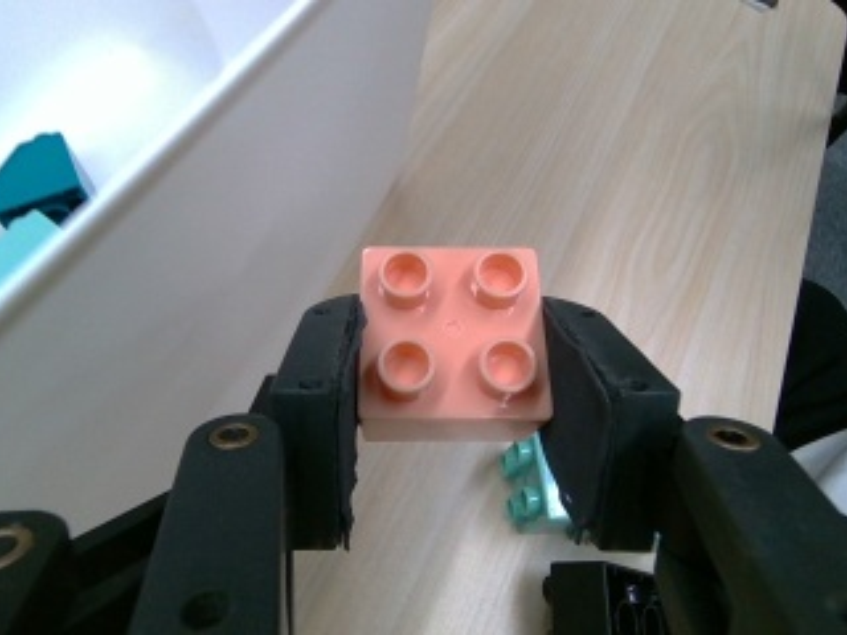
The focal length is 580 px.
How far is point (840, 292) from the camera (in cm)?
108.4
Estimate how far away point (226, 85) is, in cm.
9.1
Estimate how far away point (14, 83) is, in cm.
24.8
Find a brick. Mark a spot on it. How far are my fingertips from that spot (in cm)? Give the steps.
Where the fingertips would meet: pixel (450, 355), depth ≈ 11.4 cm
Brick: pixel (451, 345), depth ≈ 8.8 cm
Ahead = object depth - fingertip depth = 8.8 - 11.4 = -2.6 cm
Right of the fingertips ≈ -0.2 cm
Down from the fingertips ≈ -0.3 cm
Total distance = √(ahead² + right² + down²) = √((-2.6)² + (-0.2)² + (-0.3)²) = 2.6 cm
